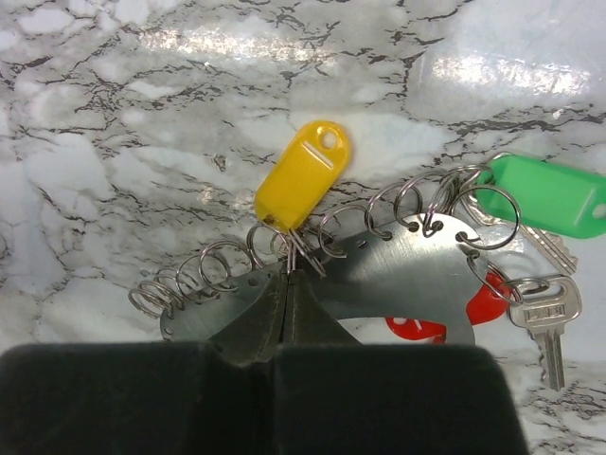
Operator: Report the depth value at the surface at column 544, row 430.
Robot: About 163 millimetres from the camera.
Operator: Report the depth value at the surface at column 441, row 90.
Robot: About 125 millimetres from the camera.
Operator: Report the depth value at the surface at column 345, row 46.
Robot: About 126 millimetres from the camera.
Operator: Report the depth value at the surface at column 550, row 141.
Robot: About 123 millimetres from the camera.
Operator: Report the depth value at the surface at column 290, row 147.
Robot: About 139 millimetres from the camera.
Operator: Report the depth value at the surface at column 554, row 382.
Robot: About 154 millimetres from the camera.
